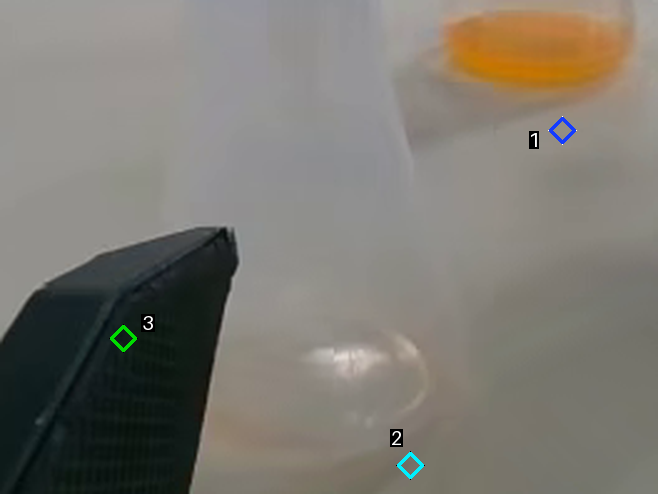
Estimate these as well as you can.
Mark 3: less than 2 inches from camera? no
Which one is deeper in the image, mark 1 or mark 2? The farther one is mark 1.
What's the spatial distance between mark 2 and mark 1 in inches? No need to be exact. Roughly 9 inches.
